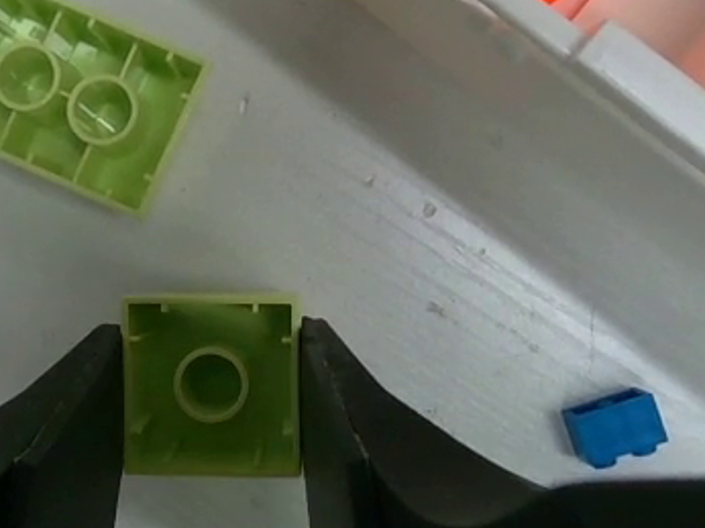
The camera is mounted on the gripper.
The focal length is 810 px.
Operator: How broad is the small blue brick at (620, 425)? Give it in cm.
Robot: 1.1
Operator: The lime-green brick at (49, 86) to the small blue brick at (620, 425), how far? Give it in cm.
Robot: 12.5
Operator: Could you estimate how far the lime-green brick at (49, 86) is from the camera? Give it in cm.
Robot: 14.9
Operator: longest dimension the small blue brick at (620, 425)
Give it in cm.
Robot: 1.7
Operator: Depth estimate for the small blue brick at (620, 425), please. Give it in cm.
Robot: 15.3
